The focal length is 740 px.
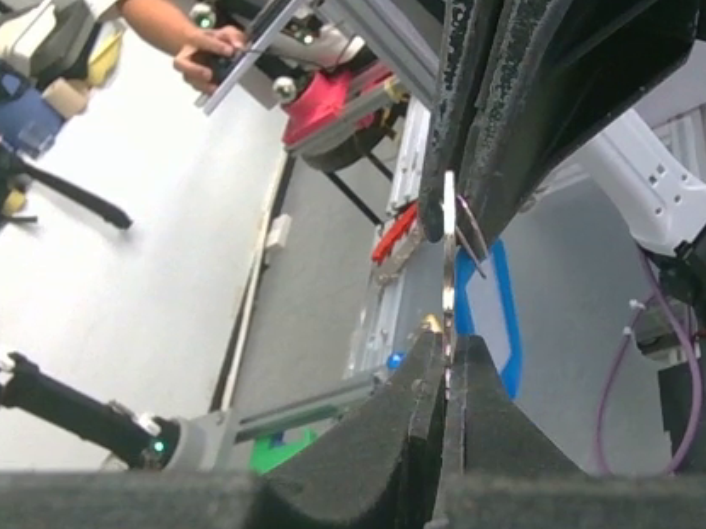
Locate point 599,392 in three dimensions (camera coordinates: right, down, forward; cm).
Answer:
(24.9, 13.0, 72.0)

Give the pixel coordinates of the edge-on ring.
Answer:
(449, 216)

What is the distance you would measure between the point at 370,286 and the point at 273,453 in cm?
27.5

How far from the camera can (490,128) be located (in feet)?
0.450

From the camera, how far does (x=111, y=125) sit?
9.717ft

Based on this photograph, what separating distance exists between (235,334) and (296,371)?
0.567 m

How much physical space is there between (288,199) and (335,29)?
72.62 inches

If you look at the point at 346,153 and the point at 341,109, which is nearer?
the point at 341,109

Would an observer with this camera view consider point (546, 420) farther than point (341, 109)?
No

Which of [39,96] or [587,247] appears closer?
[587,247]

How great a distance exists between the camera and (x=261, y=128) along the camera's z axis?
3428 millimetres

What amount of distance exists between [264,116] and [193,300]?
3.325 feet

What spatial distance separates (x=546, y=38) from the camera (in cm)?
13.2

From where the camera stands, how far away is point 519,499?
3.2 cm

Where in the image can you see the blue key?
(509, 313)

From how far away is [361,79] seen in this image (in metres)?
1.515

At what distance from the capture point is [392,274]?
1.102 metres

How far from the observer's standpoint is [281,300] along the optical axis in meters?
2.814

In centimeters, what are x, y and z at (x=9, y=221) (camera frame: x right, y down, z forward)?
(-108.6, -13.9, 258.5)
